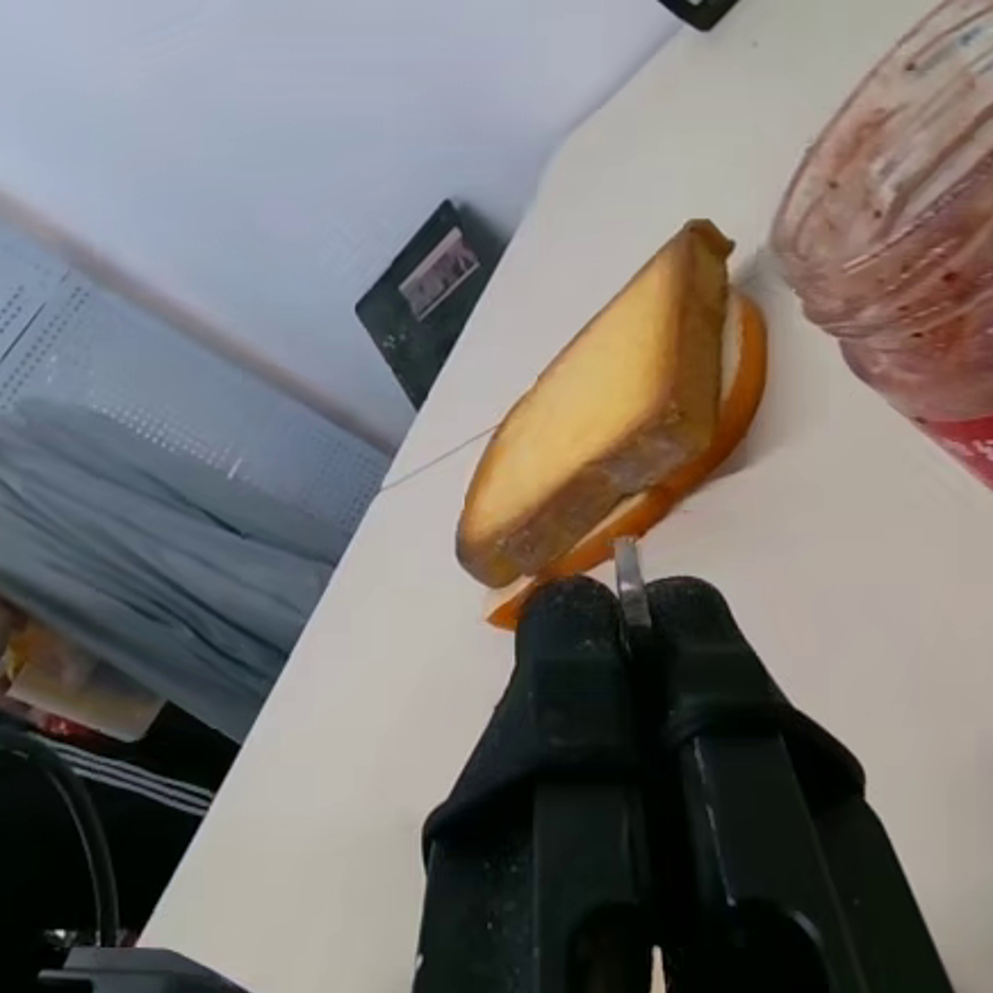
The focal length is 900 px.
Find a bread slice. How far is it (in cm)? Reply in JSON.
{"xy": [616, 415], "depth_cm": 27.8}
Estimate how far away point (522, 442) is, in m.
0.34
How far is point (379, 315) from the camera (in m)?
1.16
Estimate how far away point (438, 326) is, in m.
1.08
